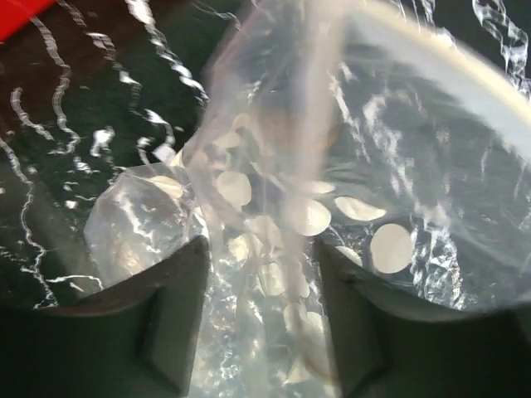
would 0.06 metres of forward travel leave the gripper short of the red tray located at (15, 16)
Yes
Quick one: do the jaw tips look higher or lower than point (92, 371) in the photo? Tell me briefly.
The jaw tips are higher in the photo.
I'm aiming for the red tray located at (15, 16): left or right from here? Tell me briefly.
Left, judging by the image.
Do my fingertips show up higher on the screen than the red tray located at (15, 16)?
No.
